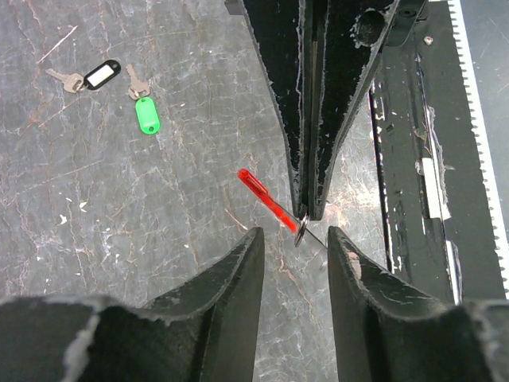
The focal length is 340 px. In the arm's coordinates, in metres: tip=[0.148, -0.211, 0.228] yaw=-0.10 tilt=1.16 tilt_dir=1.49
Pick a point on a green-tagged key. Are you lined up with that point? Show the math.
Green-tagged key: pixel (146, 113)
Where the gripper would land if lowered straight down: (305, 268)
Error right in the image: about -0.185 m
Error up in the image: about 0.178 m
Image right, in the arm's axes = (cos(yaw), sin(yaw)) = (cos(-0.10), sin(-0.10)) = (0.995, -0.100)
Image up, in the arm's axes = (-sin(yaw), cos(yaw)) = (0.100, 0.995)
Move = error right * image right + error up * image up = -0.185 * (0.995, -0.100) + 0.178 * (0.100, 0.995) = (-0.166, 0.196) m
Goal = tip + move = (0.148, -0.211) + (-0.166, 0.196) = (-0.018, -0.015) m
Length of the move = sqrt((-0.166)^2 + 0.196^2) = 0.257 m
Lined up (within 0.02 m)? 0.257 >= 0.02, so no
